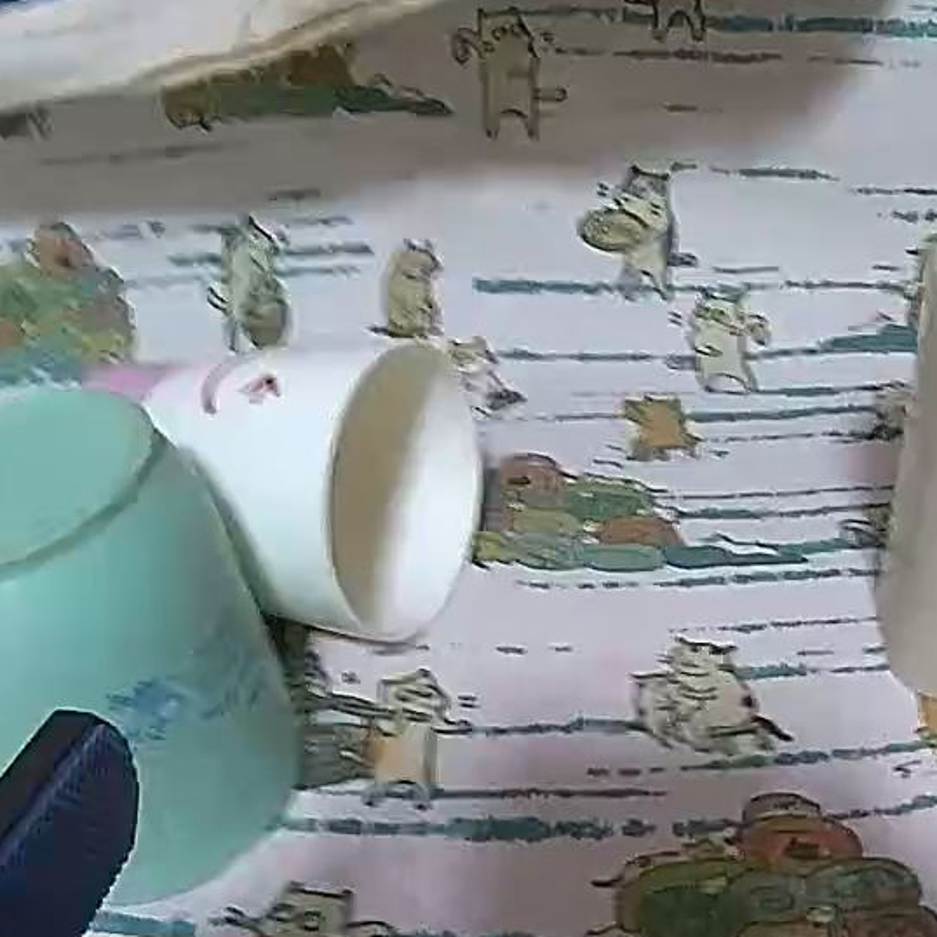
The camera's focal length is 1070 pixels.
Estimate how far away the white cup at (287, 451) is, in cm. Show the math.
Actual size ~ 6.8 cm
Edges: (281, 348), (299, 621)
Apparent size = sqrt((299 - 281)**2 + (621 - 348)**2) = 274 px
Depth = focal length * actual size / apparent size = 1070 * 6.8 / 274 = 26.6 cm
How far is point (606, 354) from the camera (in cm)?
41.9
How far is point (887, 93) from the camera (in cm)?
39.7
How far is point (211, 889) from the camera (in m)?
0.212
